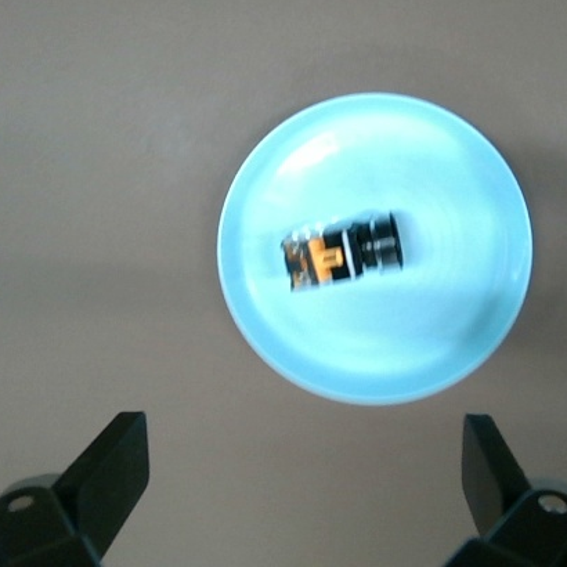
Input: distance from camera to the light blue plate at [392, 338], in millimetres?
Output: The depth is 337 millimetres.
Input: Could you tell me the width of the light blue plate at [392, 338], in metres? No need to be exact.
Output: That'd be about 0.19 metres.
